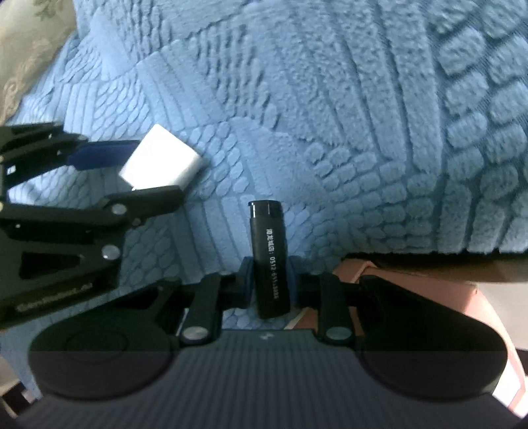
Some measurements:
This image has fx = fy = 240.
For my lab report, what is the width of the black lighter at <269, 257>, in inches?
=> 0.7 inches wide.
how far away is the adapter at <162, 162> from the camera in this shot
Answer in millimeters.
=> Close to 123 millimeters.
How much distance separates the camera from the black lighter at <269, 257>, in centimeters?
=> Depth: 11.6 centimeters.
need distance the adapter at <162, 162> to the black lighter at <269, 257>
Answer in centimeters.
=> Around 7.7 centimeters.
